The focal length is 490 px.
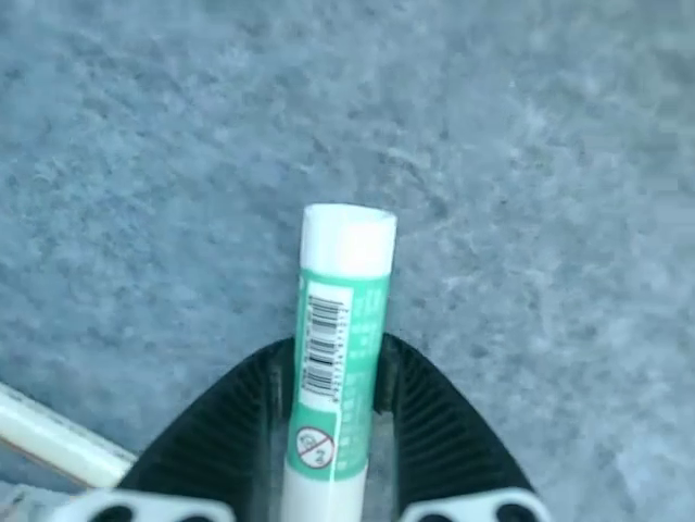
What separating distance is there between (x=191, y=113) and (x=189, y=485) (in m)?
0.073

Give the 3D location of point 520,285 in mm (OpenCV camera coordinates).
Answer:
(36, 5, 112)

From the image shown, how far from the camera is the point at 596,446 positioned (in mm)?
122

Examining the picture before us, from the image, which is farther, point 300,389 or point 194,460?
point 300,389

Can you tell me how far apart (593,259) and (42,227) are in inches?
4.91

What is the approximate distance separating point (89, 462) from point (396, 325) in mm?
83

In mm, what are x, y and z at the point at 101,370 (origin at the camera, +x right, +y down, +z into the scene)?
(-64, 27, 121)

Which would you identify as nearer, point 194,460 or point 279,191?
point 194,460

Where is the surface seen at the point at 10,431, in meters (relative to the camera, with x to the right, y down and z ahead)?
(-0.084, 0.041, 0.117)

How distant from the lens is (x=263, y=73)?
4.01 inches

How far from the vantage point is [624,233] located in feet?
0.355

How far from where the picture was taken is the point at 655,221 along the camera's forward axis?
107mm

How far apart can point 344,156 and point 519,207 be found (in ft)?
0.130

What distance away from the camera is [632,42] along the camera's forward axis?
9.9 centimetres

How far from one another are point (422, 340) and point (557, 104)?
0.059 m

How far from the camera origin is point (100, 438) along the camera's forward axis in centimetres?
12.6

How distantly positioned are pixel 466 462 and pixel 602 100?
77 millimetres

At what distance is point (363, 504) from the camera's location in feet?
0.425

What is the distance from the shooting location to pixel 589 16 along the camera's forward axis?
3.84 inches

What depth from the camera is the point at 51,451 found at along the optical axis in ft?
0.389

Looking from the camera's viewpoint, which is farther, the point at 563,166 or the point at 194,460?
the point at 563,166
